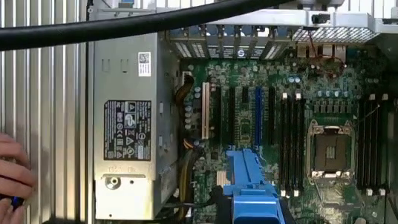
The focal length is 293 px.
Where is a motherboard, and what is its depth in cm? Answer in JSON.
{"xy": [289, 132], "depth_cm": 46.0}
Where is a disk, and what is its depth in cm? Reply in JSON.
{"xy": [255, 216], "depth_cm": 11.0}
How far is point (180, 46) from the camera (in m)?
0.38
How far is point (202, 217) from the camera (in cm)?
46.3
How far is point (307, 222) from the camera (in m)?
0.47
